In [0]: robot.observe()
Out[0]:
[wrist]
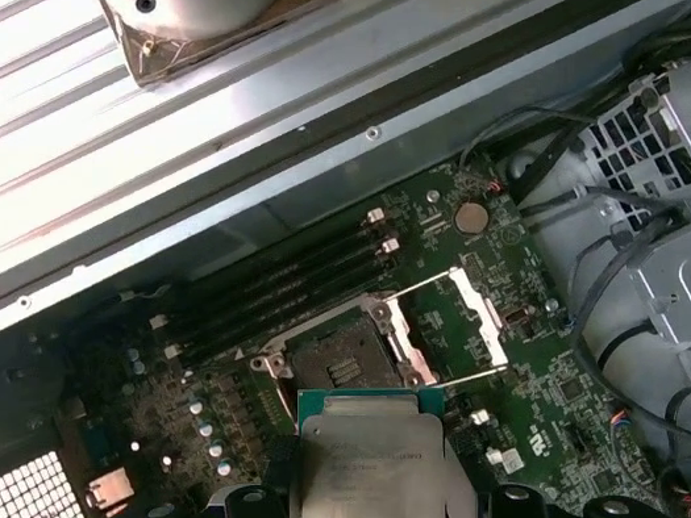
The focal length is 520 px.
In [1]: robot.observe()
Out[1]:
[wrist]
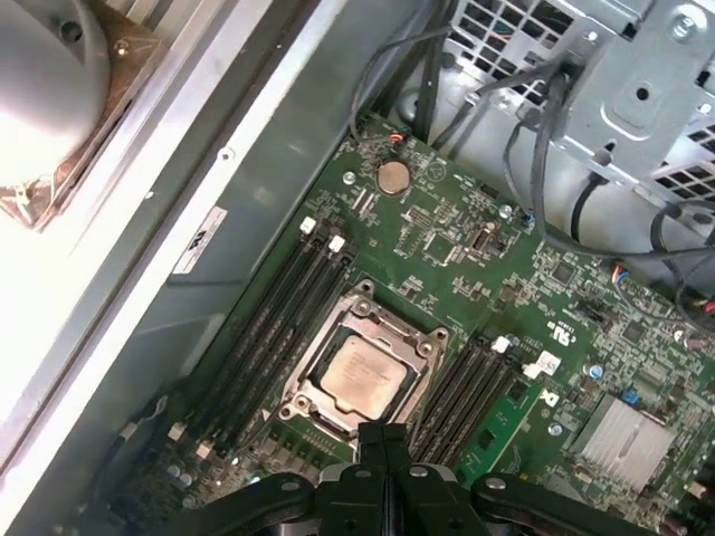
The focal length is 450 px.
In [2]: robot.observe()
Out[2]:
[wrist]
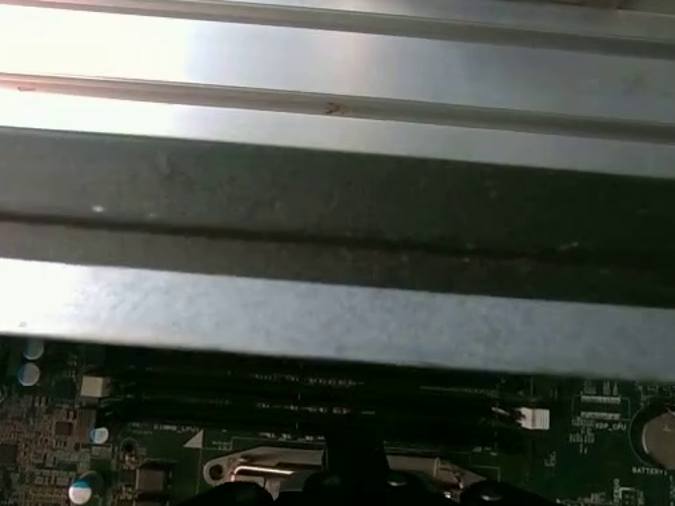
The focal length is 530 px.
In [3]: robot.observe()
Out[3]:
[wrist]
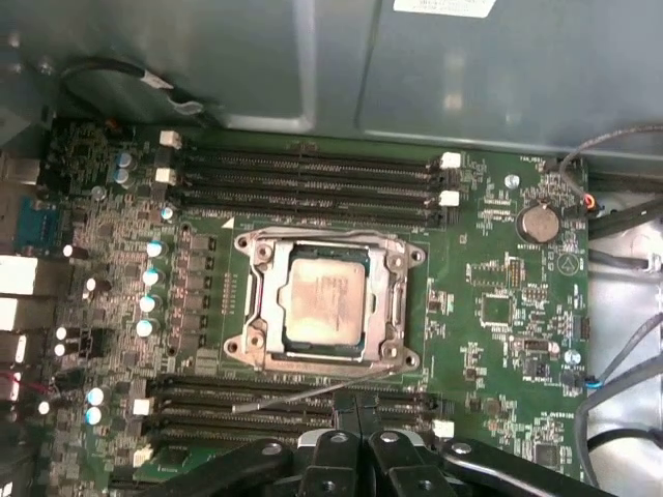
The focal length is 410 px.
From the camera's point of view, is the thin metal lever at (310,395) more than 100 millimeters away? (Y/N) Y
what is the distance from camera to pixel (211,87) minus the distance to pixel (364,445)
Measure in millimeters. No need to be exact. 79
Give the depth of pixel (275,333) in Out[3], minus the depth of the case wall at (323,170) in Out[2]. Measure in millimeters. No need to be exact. 163
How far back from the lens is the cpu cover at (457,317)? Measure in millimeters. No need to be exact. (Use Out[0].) 327
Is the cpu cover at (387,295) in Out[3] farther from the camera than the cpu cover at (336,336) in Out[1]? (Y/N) N
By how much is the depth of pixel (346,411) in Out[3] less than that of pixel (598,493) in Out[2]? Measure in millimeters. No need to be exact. 55
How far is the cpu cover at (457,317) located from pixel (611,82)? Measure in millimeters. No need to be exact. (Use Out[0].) 174
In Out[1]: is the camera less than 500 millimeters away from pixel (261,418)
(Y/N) Y
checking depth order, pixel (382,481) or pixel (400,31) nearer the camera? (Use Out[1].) pixel (382,481)
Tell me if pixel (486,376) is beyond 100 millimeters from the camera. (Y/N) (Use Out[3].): Y
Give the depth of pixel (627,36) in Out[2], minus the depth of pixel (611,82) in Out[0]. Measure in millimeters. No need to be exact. -81
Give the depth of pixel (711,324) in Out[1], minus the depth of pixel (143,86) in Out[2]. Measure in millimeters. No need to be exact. 42
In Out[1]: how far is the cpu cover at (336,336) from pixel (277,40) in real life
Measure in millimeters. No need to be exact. 181
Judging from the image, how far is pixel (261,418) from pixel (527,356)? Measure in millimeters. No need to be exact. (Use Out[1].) 172
